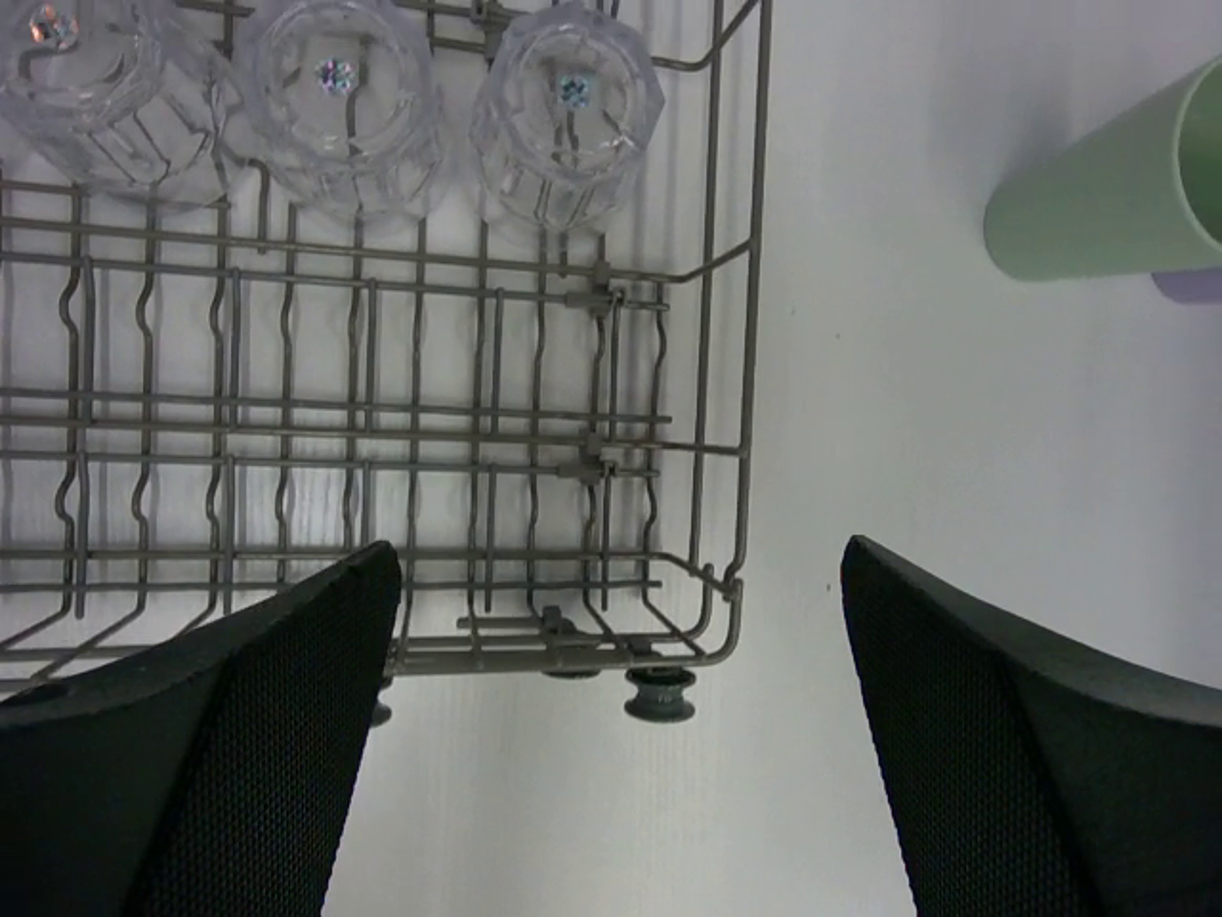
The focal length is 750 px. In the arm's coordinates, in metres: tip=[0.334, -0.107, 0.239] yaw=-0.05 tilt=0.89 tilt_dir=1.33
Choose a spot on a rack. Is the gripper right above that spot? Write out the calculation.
Rack: pixel (382, 400)
Where the gripper would land: (515, 492)
Offset right in the picture ≈ -0.061 m
Offset up in the picture ≈ 0.045 m
Picture right, in the arm's axes = (cos(yaw), sin(yaw)) = (cos(-0.05), sin(-0.05)) = (0.999, -0.050)
Picture up, in the arm's axes = (-sin(yaw), cos(yaw)) = (0.050, 0.999)
Move = offset right · picture right + offset up · picture up = -0.061 · (0.999, -0.050) + 0.045 · (0.050, 0.999) = (-0.059, 0.048) m
Goal = tip + move = (0.334, -0.107) + (-0.059, 0.048) = (0.275, -0.059) m
Distance to move = √((-0.059)² + 0.048²) = 0.076 m
Lined up (within 0.02 m)? 0.076 ≥ 0.02, so no
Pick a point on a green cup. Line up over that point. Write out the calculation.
Green cup: pixel (1108, 191)
Where the gripper would land: (515, 492)
Offset right in the picture ≈ 0.252 m
Offset up in the picture ≈ 0.135 m
Picture right, in the arm's axes = (cos(yaw), sin(yaw)) = (cos(-0.05), sin(-0.05)) = (0.999, -0.050)
Picture up, in the arm's axes = (-sin(yaw), cos(yaw)) = (0.050, 0.999)
Move = offset right · picture right + offset up · picture up = 0.252 · (0.999, -0.050) + 0.135 · (0.050, 0.999) = (0.258, 0.122) m
Goal = tip + move = (0.334, -0.107) + (0.258, 0.122) = (0.592, 0.015) m
Distance to move = √(0.258² + 0.122²) = 0.285 m
Already lined up (within 0.02 m)? 0.285 ≥ 0.02, so no
